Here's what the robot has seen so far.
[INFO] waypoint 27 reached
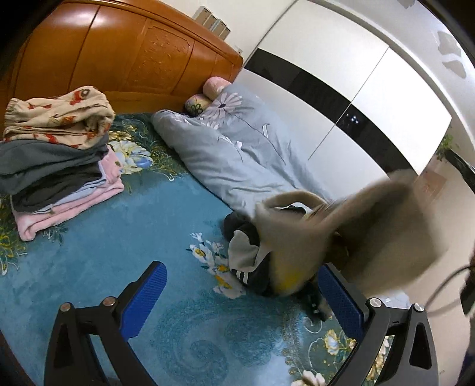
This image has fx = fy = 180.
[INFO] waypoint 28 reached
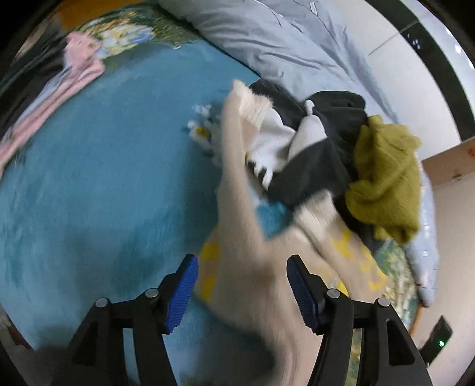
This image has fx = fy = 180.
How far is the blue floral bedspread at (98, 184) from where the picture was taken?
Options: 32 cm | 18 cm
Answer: 18 cm
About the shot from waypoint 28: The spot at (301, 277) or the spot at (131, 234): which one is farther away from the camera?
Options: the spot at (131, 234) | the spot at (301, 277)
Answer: the spot at (131, 234)
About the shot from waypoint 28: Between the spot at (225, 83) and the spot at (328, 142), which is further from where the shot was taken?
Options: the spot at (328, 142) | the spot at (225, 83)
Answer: the spot at (225, 83)
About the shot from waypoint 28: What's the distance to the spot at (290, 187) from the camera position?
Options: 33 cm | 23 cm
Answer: 23 cm
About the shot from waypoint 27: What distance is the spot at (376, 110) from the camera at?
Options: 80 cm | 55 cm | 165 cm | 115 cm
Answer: 115 cm
